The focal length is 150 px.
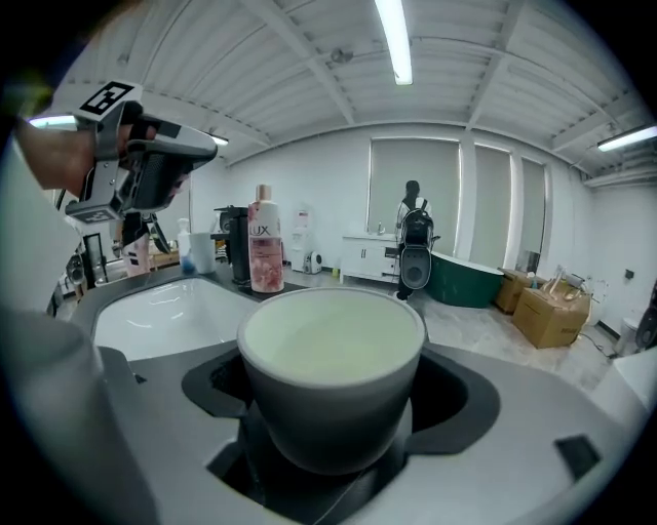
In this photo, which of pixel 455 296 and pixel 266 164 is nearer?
pixel 455 296

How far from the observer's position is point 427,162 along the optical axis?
262.9 centimetres

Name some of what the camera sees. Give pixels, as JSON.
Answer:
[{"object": "cup", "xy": [332, 364]}]

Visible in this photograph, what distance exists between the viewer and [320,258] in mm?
3996

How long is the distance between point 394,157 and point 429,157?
75.3 cm

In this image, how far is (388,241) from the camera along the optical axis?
260.8 centimetres

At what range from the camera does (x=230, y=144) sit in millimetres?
3493

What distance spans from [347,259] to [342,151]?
101.74 inches

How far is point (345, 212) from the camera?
3.545m

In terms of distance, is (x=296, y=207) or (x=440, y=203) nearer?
(x=440, y=203)

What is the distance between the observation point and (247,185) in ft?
14.663

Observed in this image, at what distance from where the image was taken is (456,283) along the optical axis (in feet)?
6.847

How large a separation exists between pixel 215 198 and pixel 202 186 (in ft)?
2.009

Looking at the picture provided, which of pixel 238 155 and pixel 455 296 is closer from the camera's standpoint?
pixel 455 296

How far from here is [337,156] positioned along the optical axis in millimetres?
3286

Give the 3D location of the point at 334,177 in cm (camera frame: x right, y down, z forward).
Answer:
(10.1, -199.3, 344.4)

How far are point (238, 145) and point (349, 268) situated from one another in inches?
191.62

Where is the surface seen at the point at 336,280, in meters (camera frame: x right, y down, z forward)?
(0.142, 0.437, 3.468)
